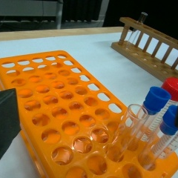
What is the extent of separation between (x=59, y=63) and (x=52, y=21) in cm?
225.7

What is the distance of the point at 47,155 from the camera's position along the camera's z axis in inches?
5.40

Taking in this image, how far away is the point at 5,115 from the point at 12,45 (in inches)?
13.46

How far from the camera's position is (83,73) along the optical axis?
0.824 ft

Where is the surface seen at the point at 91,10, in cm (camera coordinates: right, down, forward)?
(3.9, -123.5, 254.1)

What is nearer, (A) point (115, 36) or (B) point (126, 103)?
(B) point (126, 103)

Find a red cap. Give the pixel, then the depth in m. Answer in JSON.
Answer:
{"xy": [175, 88], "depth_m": 0.132}

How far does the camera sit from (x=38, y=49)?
37.6cm

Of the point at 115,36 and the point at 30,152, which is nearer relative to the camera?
the point at 30,152

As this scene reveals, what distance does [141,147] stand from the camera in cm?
16.5

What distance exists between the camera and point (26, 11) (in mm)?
1602

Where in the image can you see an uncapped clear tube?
(131, 123)

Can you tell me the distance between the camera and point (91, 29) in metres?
0.619

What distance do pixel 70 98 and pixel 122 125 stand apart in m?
0.096

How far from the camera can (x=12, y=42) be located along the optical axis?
37.6 cm

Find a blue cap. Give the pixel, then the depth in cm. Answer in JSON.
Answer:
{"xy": [156, 98], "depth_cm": 12.2}

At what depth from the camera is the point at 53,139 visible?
0.157 meters

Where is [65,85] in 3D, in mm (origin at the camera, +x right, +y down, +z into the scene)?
(-32, -5, 217)

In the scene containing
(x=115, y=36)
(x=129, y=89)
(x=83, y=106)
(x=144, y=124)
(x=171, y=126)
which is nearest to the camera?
(x=171, y=126)

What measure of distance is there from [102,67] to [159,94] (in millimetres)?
251

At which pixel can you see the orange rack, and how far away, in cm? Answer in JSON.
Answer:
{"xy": [47, 97], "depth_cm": 19.4}
